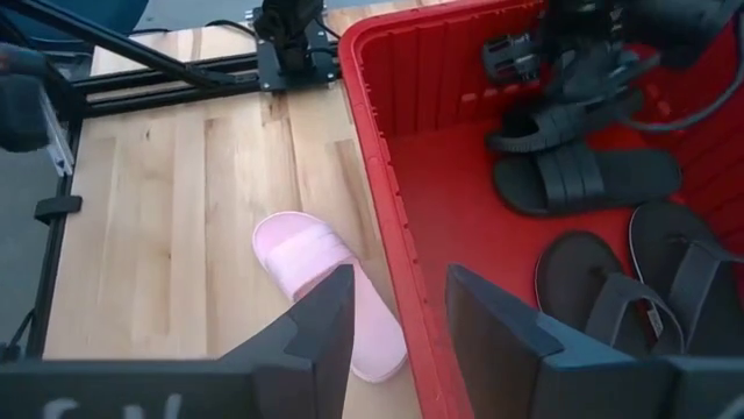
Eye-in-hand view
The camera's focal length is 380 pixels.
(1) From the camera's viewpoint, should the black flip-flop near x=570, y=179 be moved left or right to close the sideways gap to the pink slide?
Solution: left
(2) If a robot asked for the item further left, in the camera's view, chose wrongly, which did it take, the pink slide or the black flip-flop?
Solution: the black flip-flop
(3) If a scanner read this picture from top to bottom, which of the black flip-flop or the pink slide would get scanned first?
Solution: the black flip-flop
